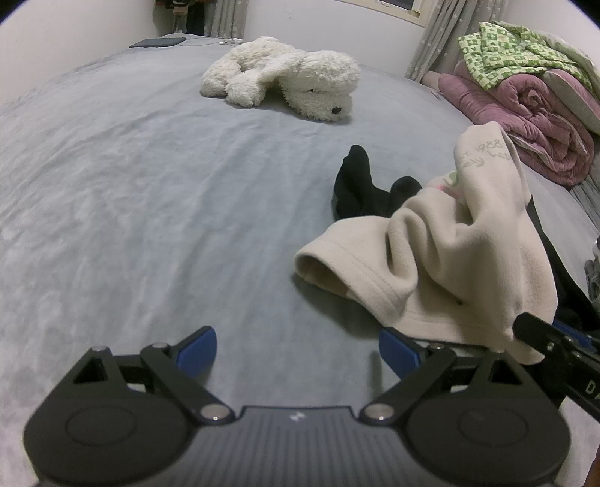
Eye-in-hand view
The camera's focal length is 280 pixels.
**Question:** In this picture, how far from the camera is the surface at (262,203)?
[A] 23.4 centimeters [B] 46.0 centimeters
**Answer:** A

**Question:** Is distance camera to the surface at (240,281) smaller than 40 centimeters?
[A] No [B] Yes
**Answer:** B

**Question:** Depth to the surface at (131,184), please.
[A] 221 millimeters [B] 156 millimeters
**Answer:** A

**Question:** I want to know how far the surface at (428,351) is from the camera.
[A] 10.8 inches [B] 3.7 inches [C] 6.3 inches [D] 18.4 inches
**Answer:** B

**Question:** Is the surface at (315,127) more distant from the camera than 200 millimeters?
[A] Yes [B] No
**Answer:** A

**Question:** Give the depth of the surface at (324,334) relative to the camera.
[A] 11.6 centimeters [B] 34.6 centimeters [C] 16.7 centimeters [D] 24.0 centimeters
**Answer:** C

